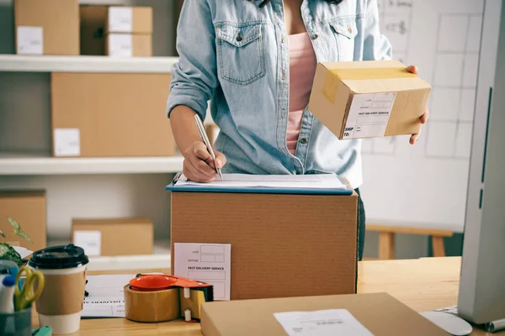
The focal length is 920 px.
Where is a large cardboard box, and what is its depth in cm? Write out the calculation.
Position in the image: (273, 239)
Opposite edges: (171, 217), (356, 258)
Size in pixels = sqrt((356 - 171)^2 + (258 - 217)^2) = 189 px
Real size: about 31.8 cm
Distance from the camera = focal length * real size / size in pixels = 920 * 31.8 / 189 = 154.8 cm
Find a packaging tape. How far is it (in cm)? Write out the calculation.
Position in the image: (359, 76)
Opposite edges: (324, 83), (417, 75)
Size in pixels = sqrt((417 - 324)^2 + (83 - 75)^2) = 93 px
Real size: about 16.2 cm
Distance from the camera = focal length * real size / size in pixels = 920 * 16.2 / 93 = 160.3 cm
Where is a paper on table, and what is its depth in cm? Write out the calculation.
Position in the image: (271, 181)
Opposite edges: (177, 182), (345, 186)
Size in pixels = sqrt((345 - 177)^2 + (186 - 182)^2) = 168 px
Real size: about 29.6 cm
Distance from the camera = focal length * real size / size in pixels = 920 * 29.6 / 168 = 162.1 cm
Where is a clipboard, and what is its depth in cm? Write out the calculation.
Position in the image: (254, 190)
Opposite edges: (167, 186), (352, 193)
Size in pixels = sqrt((352 - 167)^2 + (193 - 186)^2) = 185 px
Real size: about 30.9 cm
Distance from the camera = focal length * real size / size in pixels = 920 * 30.9 / 185 = 153.7 cm
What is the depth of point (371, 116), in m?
1.596
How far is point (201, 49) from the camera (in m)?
1.860
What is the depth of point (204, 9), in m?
1.855
